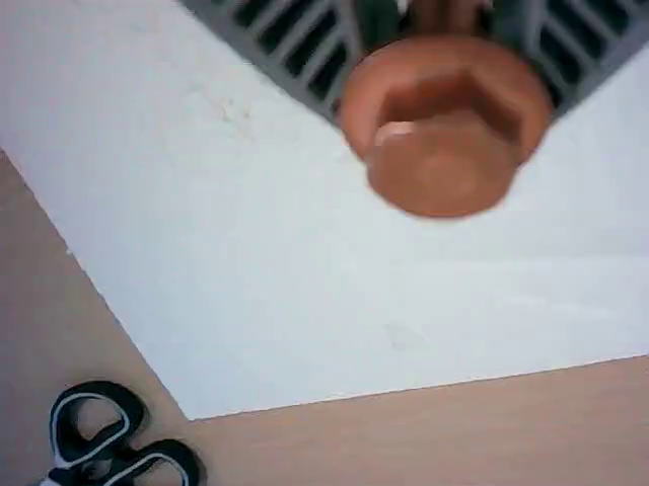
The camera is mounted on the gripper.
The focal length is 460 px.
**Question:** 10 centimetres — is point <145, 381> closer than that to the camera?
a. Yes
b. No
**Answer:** b

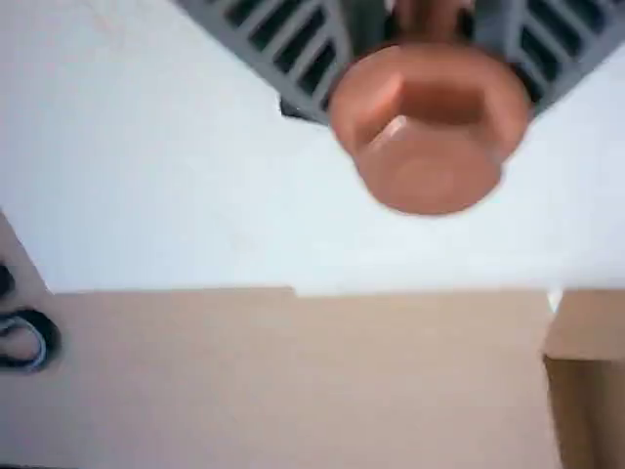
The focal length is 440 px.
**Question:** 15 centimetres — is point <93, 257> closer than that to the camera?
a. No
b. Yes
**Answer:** a

